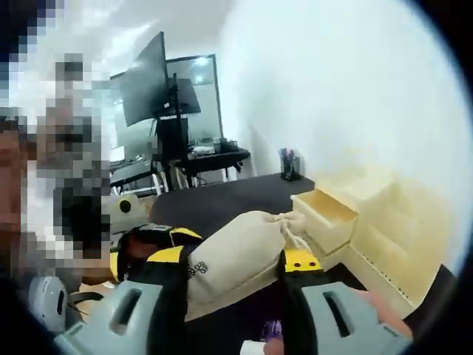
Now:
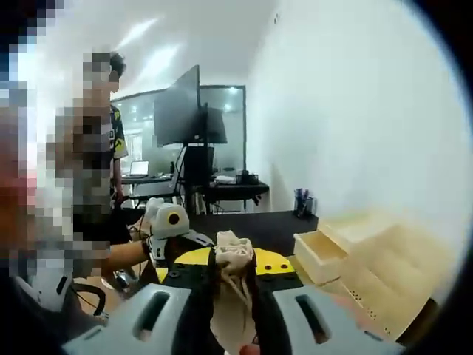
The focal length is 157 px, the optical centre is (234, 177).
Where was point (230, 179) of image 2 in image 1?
[209, 149]
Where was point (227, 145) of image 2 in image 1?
[201, 114]
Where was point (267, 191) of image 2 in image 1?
[249, 156]
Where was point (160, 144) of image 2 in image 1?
[130, 123]
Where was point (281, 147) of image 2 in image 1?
[258, 109]
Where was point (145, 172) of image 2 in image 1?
[123, 158]
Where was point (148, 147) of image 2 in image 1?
[122, 132]
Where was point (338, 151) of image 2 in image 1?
[323, 107]
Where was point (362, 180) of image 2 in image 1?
[353, 135]
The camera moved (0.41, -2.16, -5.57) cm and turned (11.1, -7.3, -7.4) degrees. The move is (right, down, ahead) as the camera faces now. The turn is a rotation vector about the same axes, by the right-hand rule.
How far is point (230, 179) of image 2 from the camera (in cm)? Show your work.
Same point in image 1: (209, 149)
Lens distortion: small
With the camera's turn undone = (209, 149) rotated by (-11.1, 7.3, 7.4) degrees = (231, 178)
Shift in x = 231 - 230 = 1 px, too small to triangulate
Depth by eye ≈ 157.0 cm
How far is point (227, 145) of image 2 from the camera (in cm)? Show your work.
Same point in image 1: (201, 114)
Lens distortion: small
With the camera's turn undone = (201, 114) rotated by (-11.1, 7.3, 7.4) degrees = (229, 146)
Shift in x = 229 - 227 = 2 px, too small to triangulate
Depth by eye ≈ 269.2 cm
